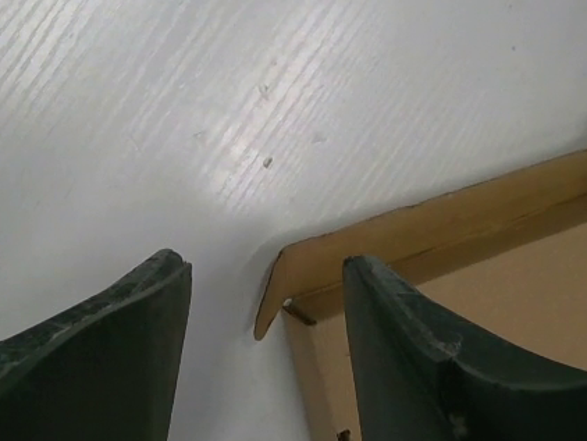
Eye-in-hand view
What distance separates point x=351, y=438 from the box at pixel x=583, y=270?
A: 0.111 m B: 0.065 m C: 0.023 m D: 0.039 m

A: 0.111 m

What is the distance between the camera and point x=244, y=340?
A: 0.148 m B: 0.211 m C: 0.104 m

B: 0.211 m

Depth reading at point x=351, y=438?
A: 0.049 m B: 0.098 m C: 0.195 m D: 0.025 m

C: 0.195 m

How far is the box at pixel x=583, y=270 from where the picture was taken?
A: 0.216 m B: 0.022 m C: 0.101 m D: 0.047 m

A: 0.216 m

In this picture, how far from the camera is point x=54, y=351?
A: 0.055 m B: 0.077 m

B: 0.077 m

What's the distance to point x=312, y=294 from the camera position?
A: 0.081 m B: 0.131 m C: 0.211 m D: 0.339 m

C: 0.211 m

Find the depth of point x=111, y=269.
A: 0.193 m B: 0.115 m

A: 0.193 m

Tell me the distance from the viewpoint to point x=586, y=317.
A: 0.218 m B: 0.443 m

A: 0.218 m

